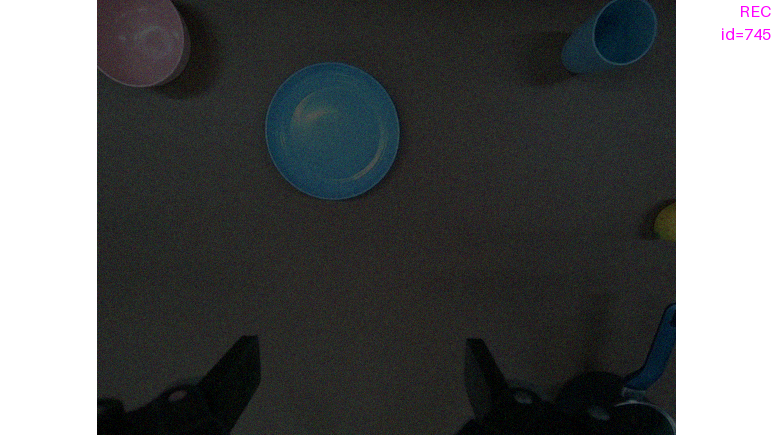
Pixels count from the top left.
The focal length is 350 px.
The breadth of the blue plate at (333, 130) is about 20.2 cm.
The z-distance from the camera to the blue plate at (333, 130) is 53.4 cm.
